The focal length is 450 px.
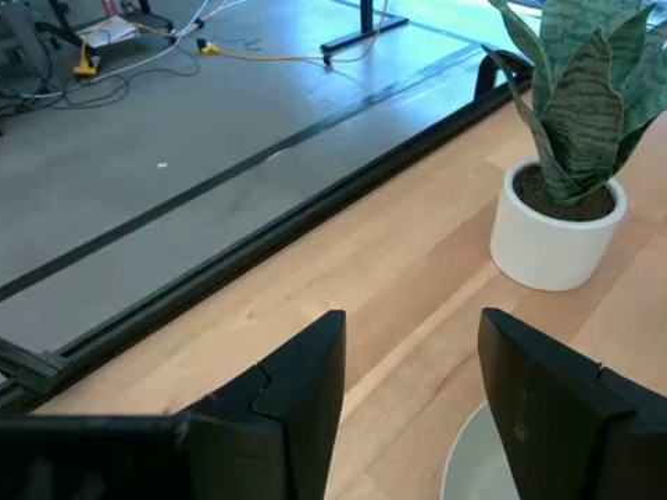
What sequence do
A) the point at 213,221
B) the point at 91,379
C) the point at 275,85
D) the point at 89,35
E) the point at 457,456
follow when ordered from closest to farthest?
the point at 457,456 < the point at 91,379 < the point at 213,221 < the point at 275,85 < the point at 89,35

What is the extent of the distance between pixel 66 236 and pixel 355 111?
58.01 inches

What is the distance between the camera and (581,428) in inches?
2.35

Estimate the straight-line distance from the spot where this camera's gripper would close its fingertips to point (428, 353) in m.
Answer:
0.233

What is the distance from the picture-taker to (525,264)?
35.4cm

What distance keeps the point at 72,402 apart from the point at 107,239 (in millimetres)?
1686

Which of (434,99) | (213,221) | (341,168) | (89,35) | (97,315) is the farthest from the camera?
(89,35)

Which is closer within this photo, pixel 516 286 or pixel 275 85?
pixel 516 286

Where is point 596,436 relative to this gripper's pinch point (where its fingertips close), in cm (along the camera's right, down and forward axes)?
(1.5, 0.5, -5.2)

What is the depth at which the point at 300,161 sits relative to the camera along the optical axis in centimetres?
212.8

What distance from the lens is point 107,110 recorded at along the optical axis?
102.96 inches

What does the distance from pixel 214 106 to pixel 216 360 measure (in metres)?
2.461

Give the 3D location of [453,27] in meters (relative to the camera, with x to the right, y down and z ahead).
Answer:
(0.884, -1.637, 3.235)

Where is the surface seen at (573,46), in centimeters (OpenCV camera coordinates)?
(16.0, -13.6, 28.6)

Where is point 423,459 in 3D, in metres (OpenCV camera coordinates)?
(0.056, 0.131, 0.276)

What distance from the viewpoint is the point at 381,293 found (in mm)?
372

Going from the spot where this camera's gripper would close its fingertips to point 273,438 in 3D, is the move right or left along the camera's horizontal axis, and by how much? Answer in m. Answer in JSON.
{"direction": "left", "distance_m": 0.027}

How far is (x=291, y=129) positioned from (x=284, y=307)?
208.2 centimetres

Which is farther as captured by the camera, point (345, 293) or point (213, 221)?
point (213, 221)

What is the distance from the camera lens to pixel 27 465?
0.037 meters

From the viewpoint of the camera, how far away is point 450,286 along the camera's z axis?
37.3 cm

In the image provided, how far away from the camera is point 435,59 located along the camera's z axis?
2.852m

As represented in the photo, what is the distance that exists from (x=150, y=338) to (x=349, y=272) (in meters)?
0.165

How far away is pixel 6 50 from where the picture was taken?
2819 millimetres

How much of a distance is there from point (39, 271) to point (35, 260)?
0.079 metres

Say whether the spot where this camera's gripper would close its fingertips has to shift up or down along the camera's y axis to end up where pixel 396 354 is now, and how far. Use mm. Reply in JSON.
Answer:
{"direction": "down", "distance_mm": 58}

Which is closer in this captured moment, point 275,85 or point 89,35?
point 275,85
